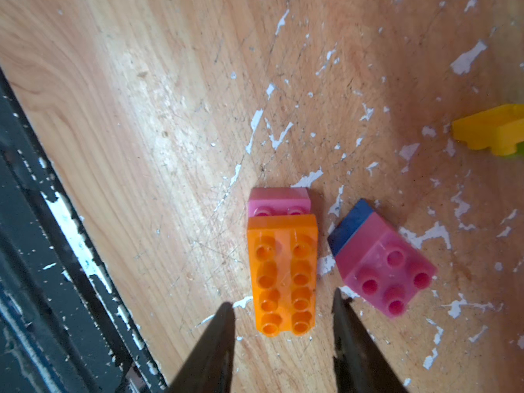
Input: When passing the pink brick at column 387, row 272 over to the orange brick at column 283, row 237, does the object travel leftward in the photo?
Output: Yes
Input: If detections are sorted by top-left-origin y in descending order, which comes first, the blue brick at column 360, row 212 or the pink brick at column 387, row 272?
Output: The pink brick
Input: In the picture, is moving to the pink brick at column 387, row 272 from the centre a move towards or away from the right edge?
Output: Towards
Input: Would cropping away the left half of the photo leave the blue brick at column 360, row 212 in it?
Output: Yes
